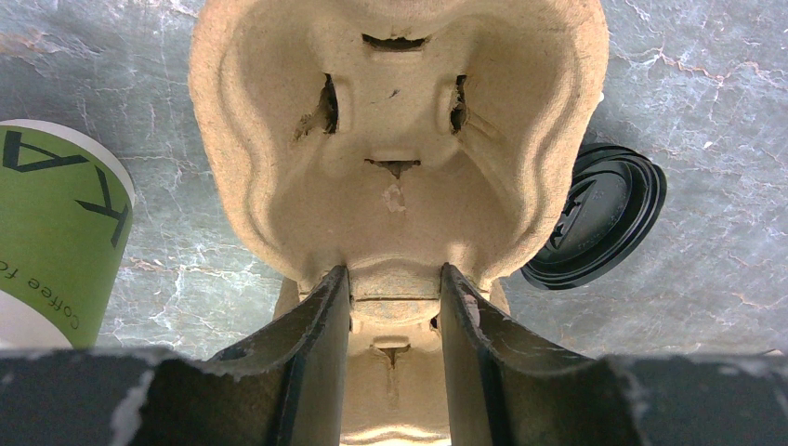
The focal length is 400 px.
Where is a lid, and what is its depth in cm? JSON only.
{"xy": [619, 186], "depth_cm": 23.2}
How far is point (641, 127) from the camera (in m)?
0.230
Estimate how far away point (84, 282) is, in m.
0.121
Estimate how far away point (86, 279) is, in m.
0.122
